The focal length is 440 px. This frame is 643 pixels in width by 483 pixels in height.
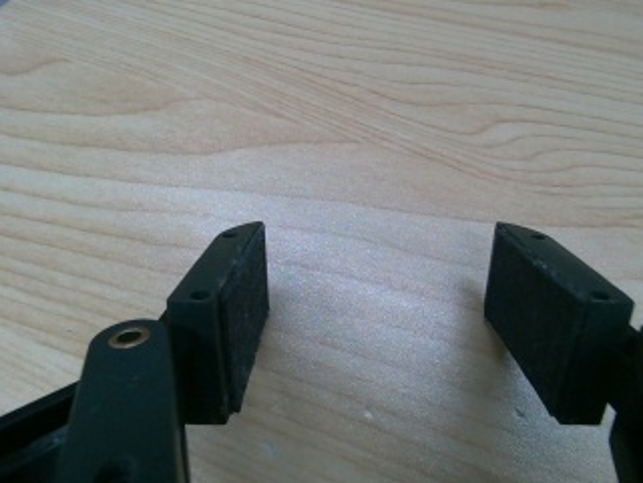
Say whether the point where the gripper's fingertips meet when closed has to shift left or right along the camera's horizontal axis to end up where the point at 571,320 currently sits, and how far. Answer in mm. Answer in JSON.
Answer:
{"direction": "right", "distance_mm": 25}

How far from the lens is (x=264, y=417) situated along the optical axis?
101 mm

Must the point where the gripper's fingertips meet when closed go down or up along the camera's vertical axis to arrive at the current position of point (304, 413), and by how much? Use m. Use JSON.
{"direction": "down", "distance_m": 0.033}

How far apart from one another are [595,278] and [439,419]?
0.048 meters

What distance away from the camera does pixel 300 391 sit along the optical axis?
0.337 feet

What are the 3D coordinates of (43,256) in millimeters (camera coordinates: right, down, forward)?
(-75, 4, 122)

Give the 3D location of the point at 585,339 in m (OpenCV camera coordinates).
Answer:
(0.041, 0.015, 0.066)

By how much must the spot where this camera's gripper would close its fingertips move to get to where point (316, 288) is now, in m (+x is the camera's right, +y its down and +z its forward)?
(-0.016, 0.006, 0.002)

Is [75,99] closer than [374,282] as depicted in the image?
No

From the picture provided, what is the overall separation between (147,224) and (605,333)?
11.2cm

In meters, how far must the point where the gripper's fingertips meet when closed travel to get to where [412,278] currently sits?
0.011

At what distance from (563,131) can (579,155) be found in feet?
0.033

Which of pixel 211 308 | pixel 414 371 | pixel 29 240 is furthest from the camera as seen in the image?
pixel 29 240

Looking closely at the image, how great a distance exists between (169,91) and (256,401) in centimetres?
10.6

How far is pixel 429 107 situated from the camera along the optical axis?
14.2cm

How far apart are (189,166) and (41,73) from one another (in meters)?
0.071

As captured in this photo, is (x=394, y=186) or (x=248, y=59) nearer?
(x=394, y=186)

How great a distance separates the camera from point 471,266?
0.378 ft

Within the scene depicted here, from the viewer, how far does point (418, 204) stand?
12.5 centimetres

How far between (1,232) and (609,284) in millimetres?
148

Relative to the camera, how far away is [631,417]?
6.2cm

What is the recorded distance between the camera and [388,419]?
0.099m

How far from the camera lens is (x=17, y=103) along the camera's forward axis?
0.489 ft

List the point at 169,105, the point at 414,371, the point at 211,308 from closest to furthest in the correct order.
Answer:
the point at 211,308, the point at 414,371, the point at 169,105

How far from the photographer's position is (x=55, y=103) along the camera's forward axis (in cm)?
14.8

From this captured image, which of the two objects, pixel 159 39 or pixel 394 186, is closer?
pixel 394 186

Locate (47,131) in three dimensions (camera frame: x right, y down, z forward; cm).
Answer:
(-8.7, -3.5, 14.3)
